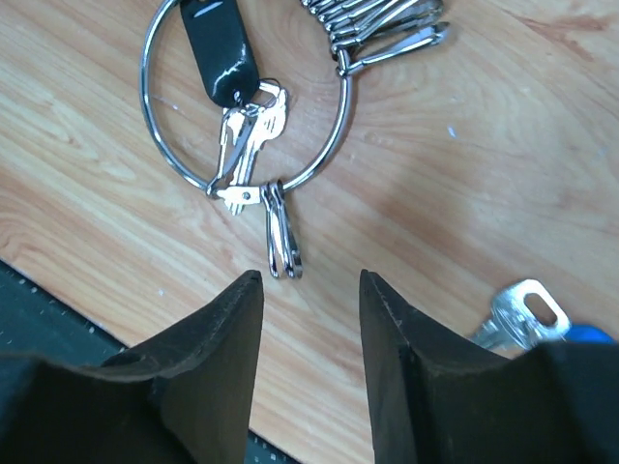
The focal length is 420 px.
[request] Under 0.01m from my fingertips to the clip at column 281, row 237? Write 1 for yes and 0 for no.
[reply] 0
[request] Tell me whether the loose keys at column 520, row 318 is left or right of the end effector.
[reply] right
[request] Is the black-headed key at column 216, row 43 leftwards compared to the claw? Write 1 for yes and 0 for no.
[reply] 1
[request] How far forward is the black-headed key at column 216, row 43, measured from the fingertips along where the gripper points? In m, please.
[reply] approximately 0.067m
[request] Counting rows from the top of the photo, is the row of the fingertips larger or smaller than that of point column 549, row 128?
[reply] larger
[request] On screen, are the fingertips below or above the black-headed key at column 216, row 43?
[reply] below
